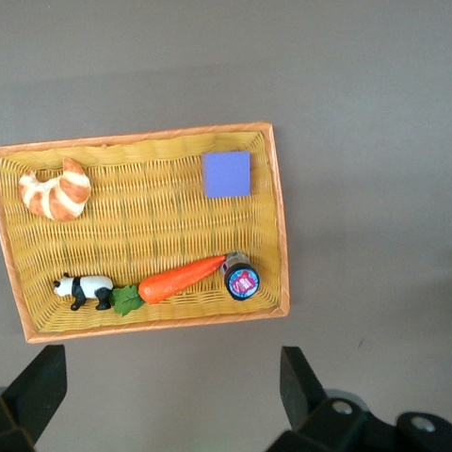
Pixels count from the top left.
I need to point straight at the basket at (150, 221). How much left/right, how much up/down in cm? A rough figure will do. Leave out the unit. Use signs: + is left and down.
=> (+6, -4)
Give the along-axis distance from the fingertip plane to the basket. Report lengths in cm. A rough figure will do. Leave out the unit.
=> 42
